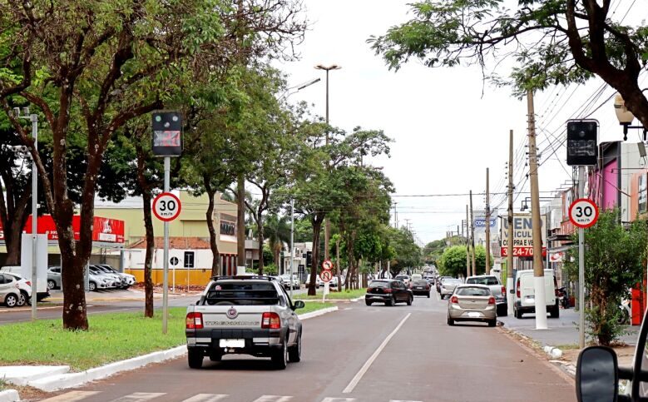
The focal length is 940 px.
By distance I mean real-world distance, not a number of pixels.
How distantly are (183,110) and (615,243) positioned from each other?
1283 centimetres

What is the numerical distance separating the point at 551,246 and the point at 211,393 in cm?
5580

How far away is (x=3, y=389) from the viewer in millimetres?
11375

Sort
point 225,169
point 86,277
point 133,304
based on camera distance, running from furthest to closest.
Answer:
point 86,277
point 133,304
point 225,169

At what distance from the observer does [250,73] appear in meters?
26.3

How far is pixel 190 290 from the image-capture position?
249 ft

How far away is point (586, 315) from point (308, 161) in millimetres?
20974

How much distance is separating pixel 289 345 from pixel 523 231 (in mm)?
43072

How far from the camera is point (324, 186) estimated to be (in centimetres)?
5559

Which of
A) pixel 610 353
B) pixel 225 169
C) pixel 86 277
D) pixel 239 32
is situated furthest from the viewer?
pixel 86 277

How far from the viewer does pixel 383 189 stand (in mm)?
66750

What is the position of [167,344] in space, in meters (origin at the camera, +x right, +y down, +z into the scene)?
(-3.21, 2.94, 19.28)

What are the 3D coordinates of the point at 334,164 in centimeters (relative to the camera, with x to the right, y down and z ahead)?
(67, -226, 5812)

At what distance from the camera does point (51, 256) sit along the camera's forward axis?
2938 inches

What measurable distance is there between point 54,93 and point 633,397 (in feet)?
80.2

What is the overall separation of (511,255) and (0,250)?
39.0 metres

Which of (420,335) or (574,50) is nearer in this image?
(574,50)

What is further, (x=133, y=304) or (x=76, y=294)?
(x=133, y=304)

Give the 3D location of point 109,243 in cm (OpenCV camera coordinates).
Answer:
(-1589, 314, 6956)

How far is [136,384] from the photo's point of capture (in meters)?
13.5

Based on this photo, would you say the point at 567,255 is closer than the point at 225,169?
Yes

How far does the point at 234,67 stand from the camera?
66.5ft

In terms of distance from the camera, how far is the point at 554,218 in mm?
67438
